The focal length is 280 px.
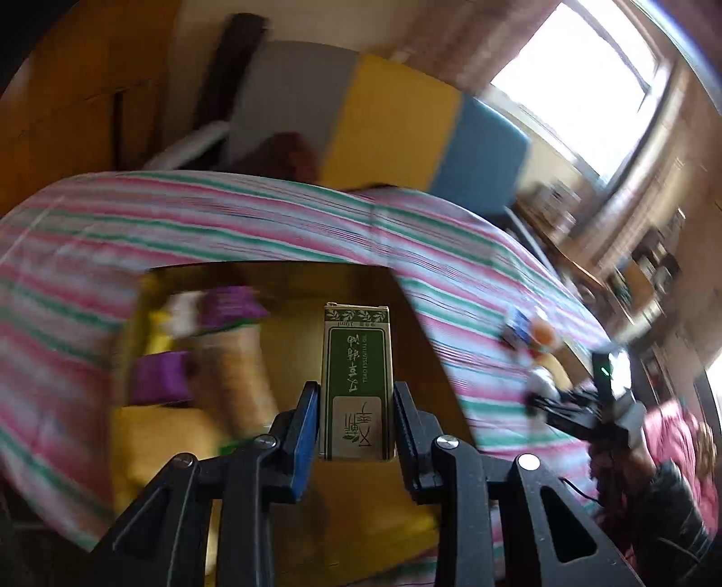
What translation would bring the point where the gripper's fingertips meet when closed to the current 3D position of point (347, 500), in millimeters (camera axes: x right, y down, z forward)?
(-6, 123, 68)

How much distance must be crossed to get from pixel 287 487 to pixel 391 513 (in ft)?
0.633

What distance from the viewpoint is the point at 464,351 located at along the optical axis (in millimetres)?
354

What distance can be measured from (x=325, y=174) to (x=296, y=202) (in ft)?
1.742

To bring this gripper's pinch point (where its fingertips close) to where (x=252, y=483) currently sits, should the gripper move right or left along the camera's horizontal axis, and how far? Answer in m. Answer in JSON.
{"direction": "left", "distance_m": 0.026}

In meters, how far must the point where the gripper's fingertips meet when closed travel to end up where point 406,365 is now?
0.178

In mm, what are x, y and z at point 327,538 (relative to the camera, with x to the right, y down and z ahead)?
(-22, 181, 171)

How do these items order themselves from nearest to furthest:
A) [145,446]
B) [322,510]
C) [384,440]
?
[384,440] < [145,446] < [322,510]

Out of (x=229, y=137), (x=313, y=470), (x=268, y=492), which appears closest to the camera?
(x=268, y=492)

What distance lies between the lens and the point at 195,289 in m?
0.257

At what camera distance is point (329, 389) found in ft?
0.374

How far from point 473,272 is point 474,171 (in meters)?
0.639

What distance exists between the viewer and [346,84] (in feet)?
2.242

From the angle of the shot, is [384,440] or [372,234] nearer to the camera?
[384,440]

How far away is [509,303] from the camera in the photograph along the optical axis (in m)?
0.487

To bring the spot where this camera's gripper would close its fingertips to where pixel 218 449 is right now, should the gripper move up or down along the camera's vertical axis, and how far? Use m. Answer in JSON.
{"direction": "down", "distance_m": 0.068}

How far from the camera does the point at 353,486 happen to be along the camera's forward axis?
0.208m

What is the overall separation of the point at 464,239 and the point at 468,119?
25.05 inches

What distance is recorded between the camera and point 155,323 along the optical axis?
0.764 ft

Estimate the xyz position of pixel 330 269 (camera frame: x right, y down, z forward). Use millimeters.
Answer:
(-26, -50, 300)

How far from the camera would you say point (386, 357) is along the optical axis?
12.2 centimetres

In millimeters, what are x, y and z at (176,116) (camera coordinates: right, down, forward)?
(-832, -925, 837)

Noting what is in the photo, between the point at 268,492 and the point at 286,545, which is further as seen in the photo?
the point at 286,545

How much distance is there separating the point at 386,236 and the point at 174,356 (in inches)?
14.96

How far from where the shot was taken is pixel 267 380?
9.71 inches

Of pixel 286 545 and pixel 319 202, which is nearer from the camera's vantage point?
pixel 286 545

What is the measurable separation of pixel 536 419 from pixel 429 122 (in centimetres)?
93.8
